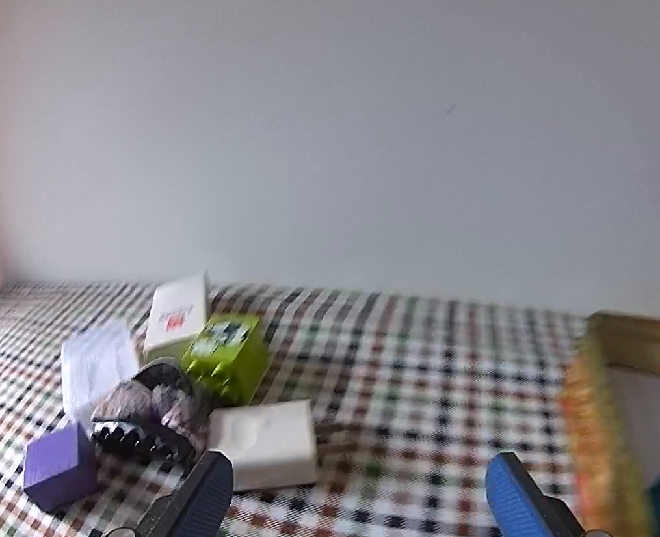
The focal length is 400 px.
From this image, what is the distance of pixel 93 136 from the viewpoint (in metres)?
0.29

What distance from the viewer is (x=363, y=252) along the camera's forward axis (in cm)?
28.3

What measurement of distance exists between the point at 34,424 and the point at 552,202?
366 mm

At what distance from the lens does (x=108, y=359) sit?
0.726 feet

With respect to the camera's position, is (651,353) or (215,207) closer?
(651,353)

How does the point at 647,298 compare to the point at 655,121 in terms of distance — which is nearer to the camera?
the point at 655,121

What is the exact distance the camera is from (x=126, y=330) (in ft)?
0.81

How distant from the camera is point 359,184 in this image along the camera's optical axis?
0.857ft

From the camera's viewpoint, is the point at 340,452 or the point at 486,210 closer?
the point at 340,452

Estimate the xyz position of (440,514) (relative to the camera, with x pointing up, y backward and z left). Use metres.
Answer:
(-0.099, -0.137, -0.045)

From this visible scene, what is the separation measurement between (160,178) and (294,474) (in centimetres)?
24.9

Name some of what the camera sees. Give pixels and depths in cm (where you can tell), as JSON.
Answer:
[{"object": "clear packet", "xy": [99, 362]}, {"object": "gold tin tray", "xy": [603, 423], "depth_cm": 11.8}, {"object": "green box", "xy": [224, 356], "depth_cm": 19.6}, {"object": "dark toothed hair clip", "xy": [144, 417], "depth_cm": 16.3}, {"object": "white box", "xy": [269, 444], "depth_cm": 15.5}, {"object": "purple block", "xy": [59, 472], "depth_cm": 14.1}]

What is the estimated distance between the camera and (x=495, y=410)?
18.6 centimetres

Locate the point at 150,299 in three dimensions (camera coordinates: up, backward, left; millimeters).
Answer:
(-21, -319, 154)

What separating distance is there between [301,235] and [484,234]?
12.7cm

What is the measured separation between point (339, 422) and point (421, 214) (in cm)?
14.4

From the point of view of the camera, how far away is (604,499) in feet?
0.33

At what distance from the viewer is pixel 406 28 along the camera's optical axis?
207 mm
